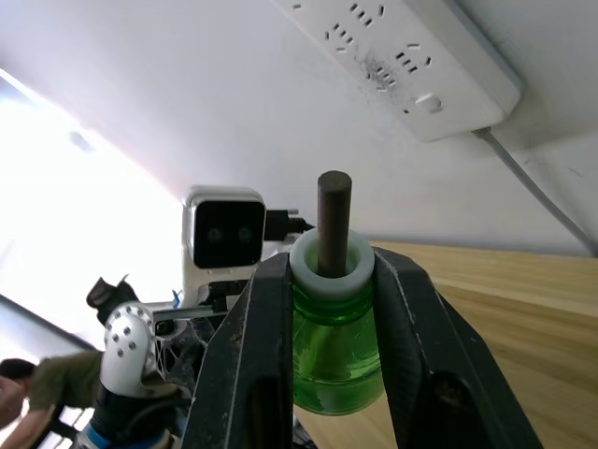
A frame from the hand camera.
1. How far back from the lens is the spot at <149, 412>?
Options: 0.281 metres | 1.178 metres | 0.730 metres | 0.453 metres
0.281 metres
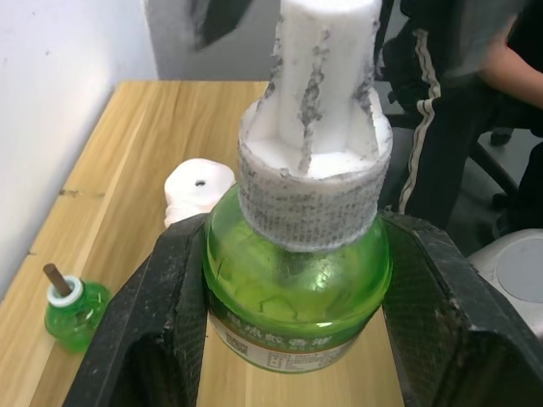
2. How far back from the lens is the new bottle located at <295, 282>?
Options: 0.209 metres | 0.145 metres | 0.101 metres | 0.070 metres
0.070 metres
